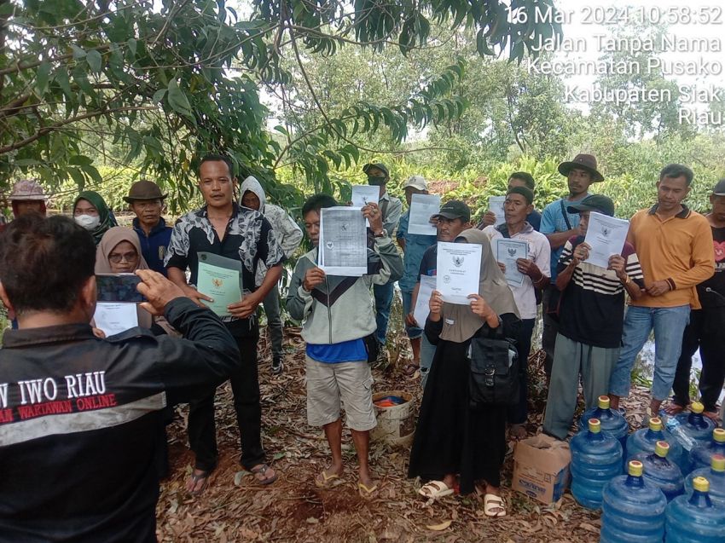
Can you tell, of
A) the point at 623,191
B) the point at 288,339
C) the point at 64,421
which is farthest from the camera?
the point at 623,191

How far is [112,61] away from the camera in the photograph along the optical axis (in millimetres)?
2631

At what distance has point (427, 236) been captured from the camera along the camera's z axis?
534 centimetres

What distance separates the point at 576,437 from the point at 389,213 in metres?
3.01

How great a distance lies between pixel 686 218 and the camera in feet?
12.9

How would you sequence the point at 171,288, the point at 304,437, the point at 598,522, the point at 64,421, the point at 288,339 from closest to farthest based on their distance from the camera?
the point at 64,421
the point at 171,288
the point at 598,522
the point at 304,437
the point at 288,339

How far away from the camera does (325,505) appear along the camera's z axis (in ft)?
11.1

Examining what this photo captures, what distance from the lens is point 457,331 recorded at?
335 cm

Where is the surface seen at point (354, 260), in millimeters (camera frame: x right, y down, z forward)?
(-53, -72, 3229)

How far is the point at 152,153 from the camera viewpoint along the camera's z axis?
11.1 ft

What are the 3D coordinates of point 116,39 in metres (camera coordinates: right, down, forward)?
(-1.39, -1.31, 2.80)

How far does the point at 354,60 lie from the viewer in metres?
11.9

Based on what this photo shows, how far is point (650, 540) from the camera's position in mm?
2766

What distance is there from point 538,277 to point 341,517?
232cm

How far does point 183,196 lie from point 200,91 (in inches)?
50.8

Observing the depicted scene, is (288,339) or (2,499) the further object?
(288,339)

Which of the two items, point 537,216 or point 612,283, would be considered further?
point 537,216

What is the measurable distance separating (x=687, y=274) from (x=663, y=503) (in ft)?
6.31

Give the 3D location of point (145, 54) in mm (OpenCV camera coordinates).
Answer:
(-1492, -1489, 3410)

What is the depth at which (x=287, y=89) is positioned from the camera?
16.8 ft

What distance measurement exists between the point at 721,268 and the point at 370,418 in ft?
10.9

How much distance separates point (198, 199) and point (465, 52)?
29.3 feet

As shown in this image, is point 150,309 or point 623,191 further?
point 623,191
